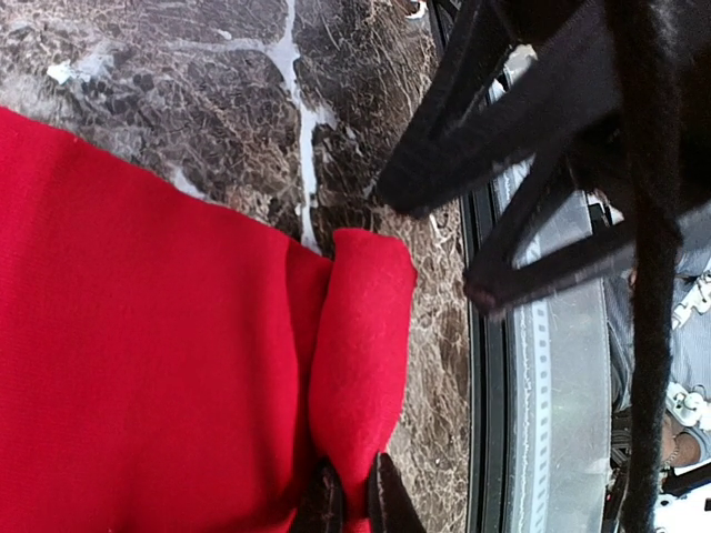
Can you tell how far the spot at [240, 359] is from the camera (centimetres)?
Around 8.1 cm.
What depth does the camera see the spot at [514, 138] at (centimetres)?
Around 6.1 cm.
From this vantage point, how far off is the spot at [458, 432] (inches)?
5.9 in or so.
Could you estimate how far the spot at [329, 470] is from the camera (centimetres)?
7.8 cm.
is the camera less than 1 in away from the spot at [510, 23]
No
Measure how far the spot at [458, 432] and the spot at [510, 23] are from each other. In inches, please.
My estimate is 6.0 in.
